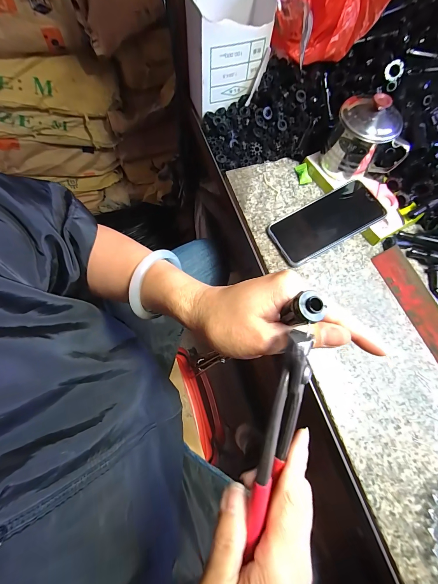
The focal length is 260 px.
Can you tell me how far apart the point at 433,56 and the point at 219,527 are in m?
0.644

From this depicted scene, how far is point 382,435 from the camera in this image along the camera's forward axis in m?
0.301

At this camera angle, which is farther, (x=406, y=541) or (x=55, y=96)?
(x=55, y=96)

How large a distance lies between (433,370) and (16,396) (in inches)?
16.99

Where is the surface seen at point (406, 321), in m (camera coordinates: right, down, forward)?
(0.251, 0.039, 0.354)

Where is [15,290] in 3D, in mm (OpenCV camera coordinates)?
(-147, -1, 192)

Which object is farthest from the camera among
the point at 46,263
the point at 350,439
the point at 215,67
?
the point at 215,67

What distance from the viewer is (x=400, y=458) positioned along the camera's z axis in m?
0.293

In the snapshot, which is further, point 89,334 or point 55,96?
point 55,96

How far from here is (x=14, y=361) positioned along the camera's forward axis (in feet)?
0.552

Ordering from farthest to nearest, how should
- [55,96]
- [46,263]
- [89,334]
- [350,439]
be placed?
[55,96] > [350,439] > [89,334] > [46,263]

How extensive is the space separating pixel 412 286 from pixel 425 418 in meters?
0.162

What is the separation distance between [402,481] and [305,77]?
59.7 cm

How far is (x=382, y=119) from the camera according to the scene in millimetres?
351

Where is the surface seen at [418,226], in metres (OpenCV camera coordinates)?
(0.315, -0.104, 0.417)

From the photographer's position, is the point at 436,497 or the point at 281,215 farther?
the point at 281,215

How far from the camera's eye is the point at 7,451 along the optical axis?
0.163 m

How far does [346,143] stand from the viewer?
365 mm

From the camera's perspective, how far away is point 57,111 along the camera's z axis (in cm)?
85.6

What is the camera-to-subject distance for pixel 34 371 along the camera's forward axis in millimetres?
180

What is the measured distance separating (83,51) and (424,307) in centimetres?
103.3

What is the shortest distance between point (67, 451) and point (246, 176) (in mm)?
418

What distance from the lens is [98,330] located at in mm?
286
